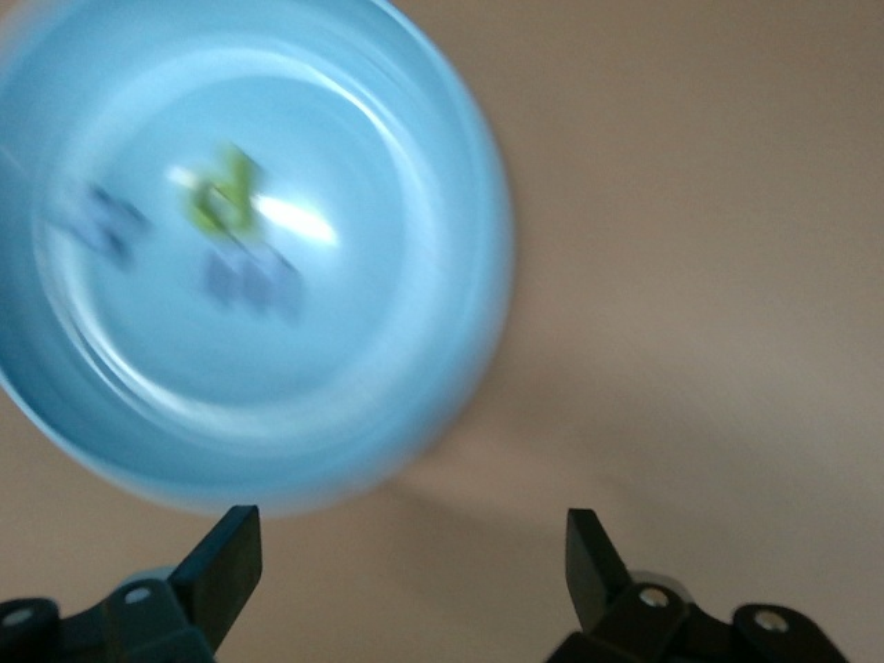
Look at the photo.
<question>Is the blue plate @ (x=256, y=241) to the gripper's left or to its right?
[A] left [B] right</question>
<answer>[A] left</answer>
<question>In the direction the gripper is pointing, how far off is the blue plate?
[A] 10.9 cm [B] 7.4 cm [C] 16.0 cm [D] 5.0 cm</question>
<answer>[D] 5.0 cm</answer>
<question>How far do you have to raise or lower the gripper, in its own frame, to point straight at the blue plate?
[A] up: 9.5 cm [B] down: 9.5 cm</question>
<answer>[A] up: 9.5 cm</answer>
